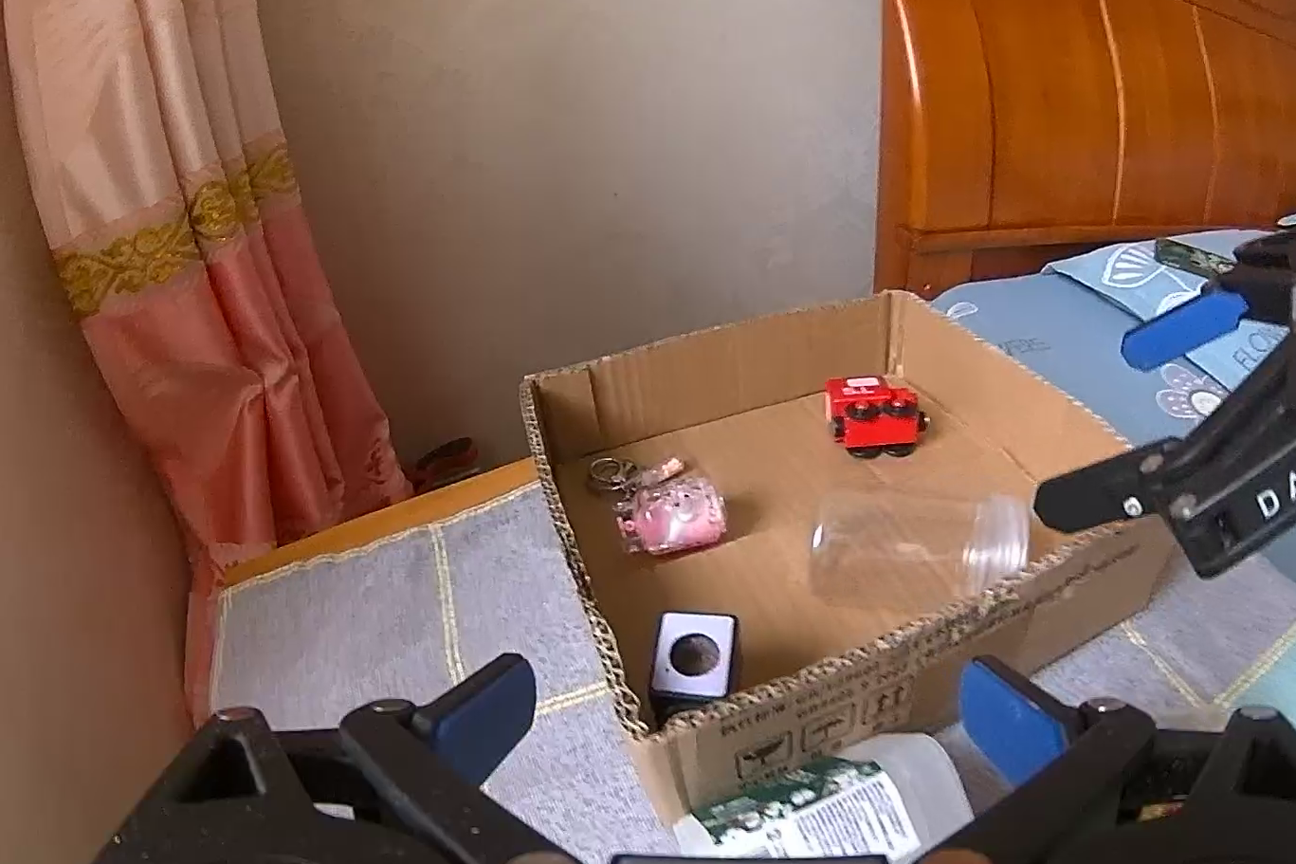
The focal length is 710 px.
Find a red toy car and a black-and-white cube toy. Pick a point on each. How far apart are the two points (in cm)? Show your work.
Red toy car: pixel (871, 416), depth ~ 38.8 cm
Black-and-white cube toy: pixel (696, 653), depth ~ 24.6 cm
Difference in the image plane ~ 13.2 cm
Depth difference = 38.8 - 24.6 = 14.2 cm
Straight-line distance = sqrt(difference in the image plane**2 + depth difference**2) = sqrt(13.2**2 + 14.2**2) = 19.4 cm
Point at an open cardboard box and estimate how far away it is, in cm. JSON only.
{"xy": [947, 647], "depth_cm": 23.6}
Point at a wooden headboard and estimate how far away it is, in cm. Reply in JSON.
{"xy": [1137, 97], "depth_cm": 81.0}
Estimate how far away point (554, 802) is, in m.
0.25
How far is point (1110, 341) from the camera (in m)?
0.75
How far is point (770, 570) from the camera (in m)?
0.33
